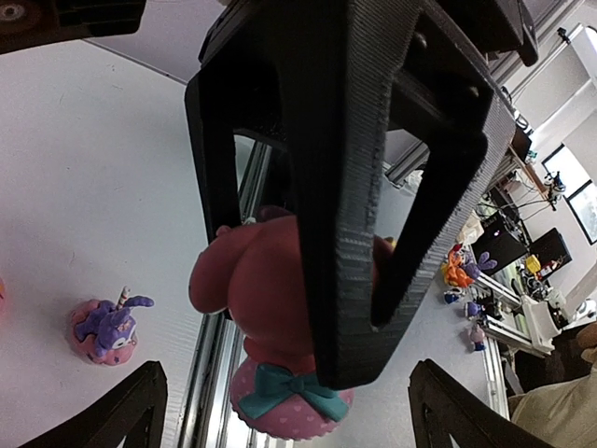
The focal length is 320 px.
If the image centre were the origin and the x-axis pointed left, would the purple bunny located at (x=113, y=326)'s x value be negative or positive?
Positive.

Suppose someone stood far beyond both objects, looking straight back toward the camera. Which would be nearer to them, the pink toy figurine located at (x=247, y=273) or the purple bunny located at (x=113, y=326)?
The purple bunny.

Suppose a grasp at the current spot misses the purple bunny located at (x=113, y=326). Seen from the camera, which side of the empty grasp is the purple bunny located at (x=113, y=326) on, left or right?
Left.

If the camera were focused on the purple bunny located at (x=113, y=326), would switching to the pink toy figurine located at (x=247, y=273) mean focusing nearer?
Yes.

